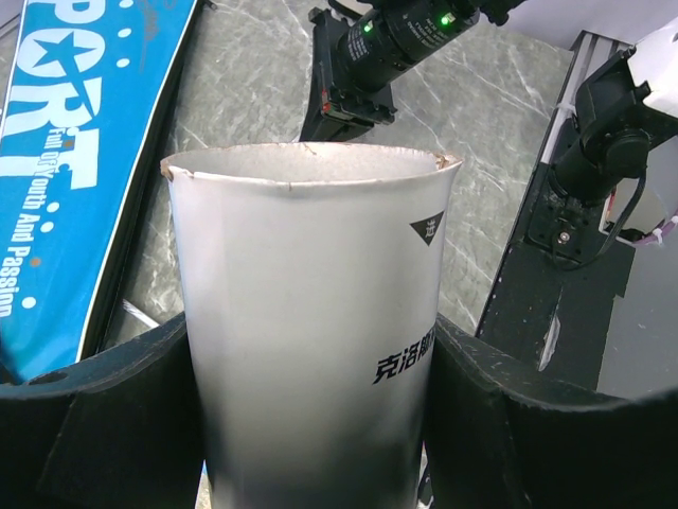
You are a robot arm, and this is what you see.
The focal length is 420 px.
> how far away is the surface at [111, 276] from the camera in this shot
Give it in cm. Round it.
37 centimetres
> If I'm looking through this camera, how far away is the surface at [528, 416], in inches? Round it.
2 inches
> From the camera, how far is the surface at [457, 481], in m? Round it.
0.09 metres
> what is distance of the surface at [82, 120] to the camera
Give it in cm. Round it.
47 centimetres
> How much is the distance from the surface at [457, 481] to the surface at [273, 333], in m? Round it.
0.05 metres
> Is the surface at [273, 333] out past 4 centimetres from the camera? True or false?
True
